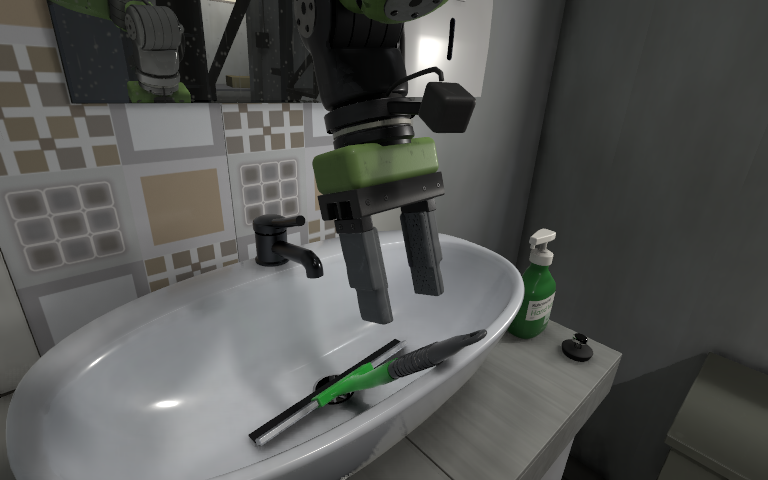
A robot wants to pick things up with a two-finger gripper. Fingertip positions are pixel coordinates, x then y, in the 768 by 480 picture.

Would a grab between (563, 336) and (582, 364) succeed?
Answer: No

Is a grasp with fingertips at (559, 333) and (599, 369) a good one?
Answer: No

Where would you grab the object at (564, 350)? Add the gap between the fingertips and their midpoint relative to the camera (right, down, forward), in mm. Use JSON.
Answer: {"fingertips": [[554, 343], [600, 359]], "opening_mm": 61, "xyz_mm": [277, 159, 561]}

